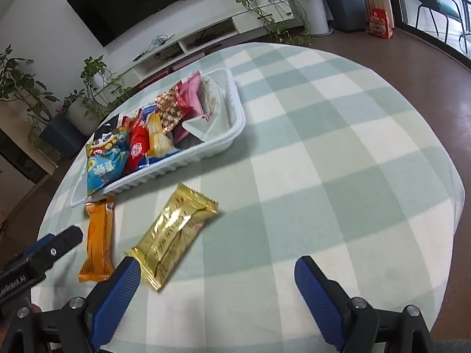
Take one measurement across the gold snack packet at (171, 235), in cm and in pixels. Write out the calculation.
Real span: about 3.5 cm
Edge pixels: (153, 222), (187, 247)
Span in pixels = sqrt((187 - 153)^2 + (247 - 222)^2) = 42 px
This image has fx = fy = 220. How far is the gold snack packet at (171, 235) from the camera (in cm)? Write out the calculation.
Depth = focal length * real span / span in pixels = 220 * 3.5 / 42 = 18.3 cm
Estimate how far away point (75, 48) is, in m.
1.389
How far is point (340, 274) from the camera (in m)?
0.114
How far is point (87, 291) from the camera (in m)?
0.200
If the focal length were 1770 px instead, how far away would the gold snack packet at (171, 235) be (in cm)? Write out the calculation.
Depth = focal length * real span / span in pixels = 1770 * 3.5 / 42 = 147.5 cm
